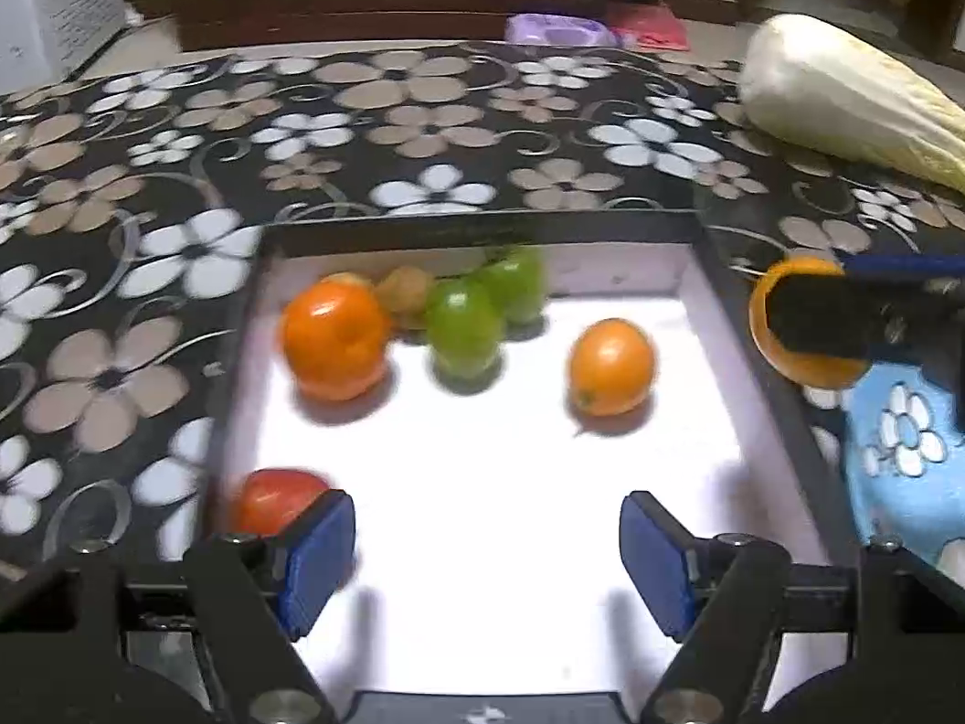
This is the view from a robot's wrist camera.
Prompt: If the orange fruit at pixel (336, 350) were stacked directly on top of the cabbage, which way would the orange fruit at pixel (336, 350) have to shift sideways in the image: left or right?
Response: right

Prompt: Counting sideways only, which of the cabbage or the orange fruit at pixel (336, 350) sits farther from the right side of the frame?
Response: the orange fruit

Prompt: After mirroring the image left-to-right, which would appear higher, the orange fruit at pixel (336, 350) or the cabbage?
Response: the cabbage

Prompt: Between saying the plate at pixel (910, 459) is on the photo's right and saying it is on the photo's left, which is accurate, the second or the first?
Response: the first

